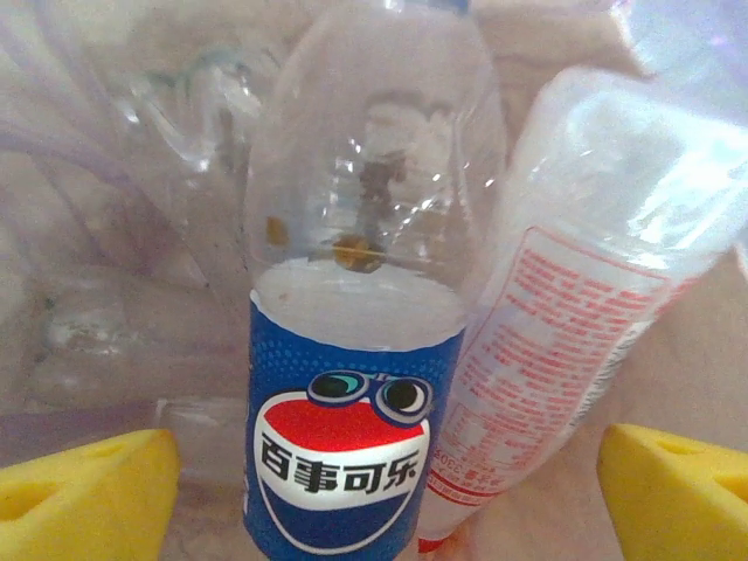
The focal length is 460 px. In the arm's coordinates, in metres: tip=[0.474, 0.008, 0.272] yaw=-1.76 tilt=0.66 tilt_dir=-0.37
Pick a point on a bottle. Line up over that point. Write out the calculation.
Bottle: pixel (624, 201)
Spot straight below the gripper: (377, 443)
Error right in the image ≈ 0.050 m
Error up in the image ≈ 0.052 m
Image right, in the arm's axes = (cos(yaw), sin(yaw)) = (cos(-1.76), sin(-1.76)) = (-0.188, -0.982)
Image up, in the arm's axes = (-sin(yaw), cos(yaw)) = (0.982, -0.188)
Move = error right × image right + error up × image up = 0.050 × (-0.188, -0.982) + 0.052 × (0.982, -0.188) = (0.042, -0.059) m
New position = tip + move = (0.474, 0.008) + (0.042, -0.059) = (0.516, -0.051) m
Length of the move = √(0.042² + (-0.059)²) = 0.072 m
Already lined up (within 0.02 m)? 0.072 ≥ 0.02, so no
